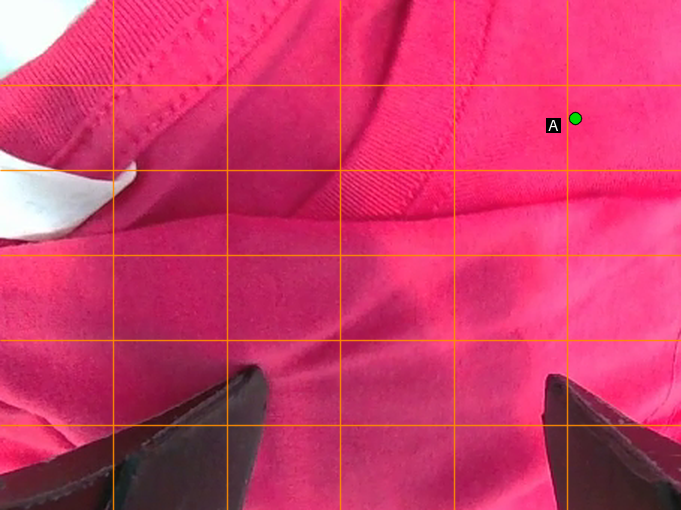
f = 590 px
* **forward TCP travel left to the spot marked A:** 1.8 in
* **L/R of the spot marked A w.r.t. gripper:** right
